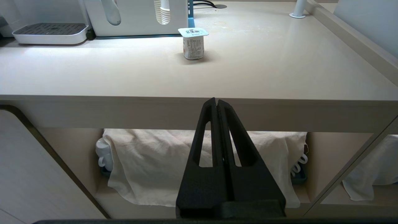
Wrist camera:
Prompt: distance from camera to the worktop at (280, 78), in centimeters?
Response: 44.2 centimeters, roughly.

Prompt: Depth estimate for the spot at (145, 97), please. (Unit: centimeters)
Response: Estimated at 39.7 centimeters.

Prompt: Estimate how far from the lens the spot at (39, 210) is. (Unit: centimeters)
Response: Close to 81.6 centimeters.

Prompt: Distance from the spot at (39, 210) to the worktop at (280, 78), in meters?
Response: Estimated: 1.023 meters.

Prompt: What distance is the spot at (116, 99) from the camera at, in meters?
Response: I'd estimate 0.402 meters.

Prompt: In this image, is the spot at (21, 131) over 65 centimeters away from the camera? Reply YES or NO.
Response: NO.

